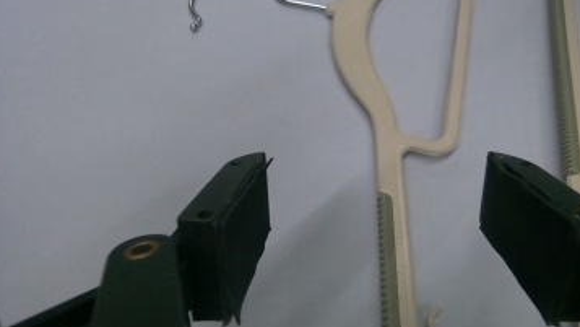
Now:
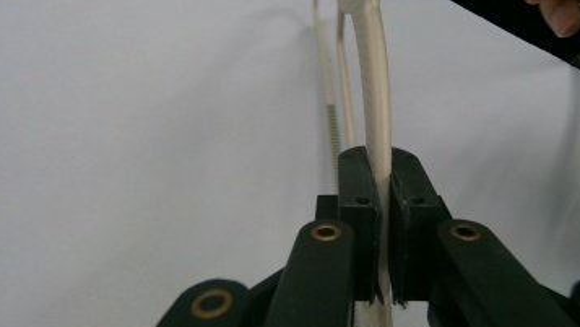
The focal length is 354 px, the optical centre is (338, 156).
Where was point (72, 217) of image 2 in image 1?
[283, 67]
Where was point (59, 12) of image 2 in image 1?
out of view
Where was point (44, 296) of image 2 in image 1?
[275, 135]
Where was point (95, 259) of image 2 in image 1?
[313, 106]
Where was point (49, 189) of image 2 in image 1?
[257, 41]
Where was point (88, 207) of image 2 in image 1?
[296, 59]
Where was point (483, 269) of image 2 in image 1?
on the gripper
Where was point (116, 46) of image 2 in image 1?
out of view
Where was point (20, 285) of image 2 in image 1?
[252, 123]
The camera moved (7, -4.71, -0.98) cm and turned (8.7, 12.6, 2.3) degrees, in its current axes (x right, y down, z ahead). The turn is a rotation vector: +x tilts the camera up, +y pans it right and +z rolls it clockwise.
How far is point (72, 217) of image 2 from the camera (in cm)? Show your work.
Match in image 1: (283, 67)
Lens distortion: small
Corrected for the turn = (283, 67) rotated by (-8.7, -12.6, -2.3) degrees = (199, 123)
Parallax in x = 199 − 72 = 127 px
Pixels from centre = 199 − 338 = -139 px
Depth = (focal length × move right − pixels from centre × move ahead) / parallax = (354 × 7 − (-139) × (-0.98)) / 127 = (2478 − 136.22) / 127 = 2341.78 / 127 = 18.4 cm
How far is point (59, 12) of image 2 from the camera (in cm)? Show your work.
Match in image 1: out of view, so can't triangulate
Depth ≈ 27.2 cm
